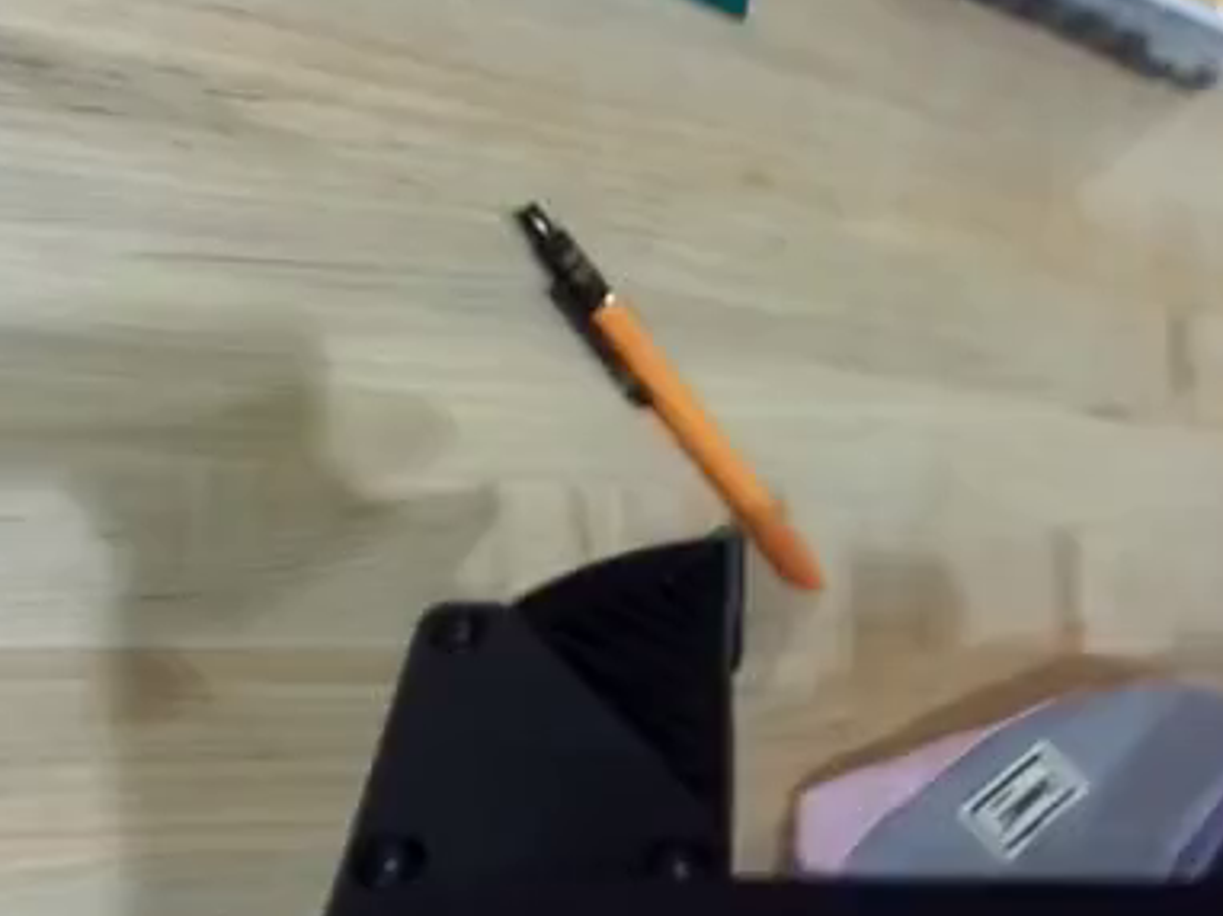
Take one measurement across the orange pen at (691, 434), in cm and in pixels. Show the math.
Real size ≈ 14.7 cm
Edges: (518, 210), (810, 588)
Size in the image = sqrt((810 - 518)^2 + (588 - 210)^2) = 478 px
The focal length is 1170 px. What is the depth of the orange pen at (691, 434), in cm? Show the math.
Depth = focal length * real size / size in the image = 1170 * 14.7 / 478 = 36.0 cm
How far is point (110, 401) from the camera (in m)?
0.268
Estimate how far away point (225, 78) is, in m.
0.282
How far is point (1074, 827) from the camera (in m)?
0.351
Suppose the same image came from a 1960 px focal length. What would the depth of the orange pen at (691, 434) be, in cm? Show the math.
Depth = focal length * real size / size in the image = 1960 * 14.7 / 478 = 60.3 cm
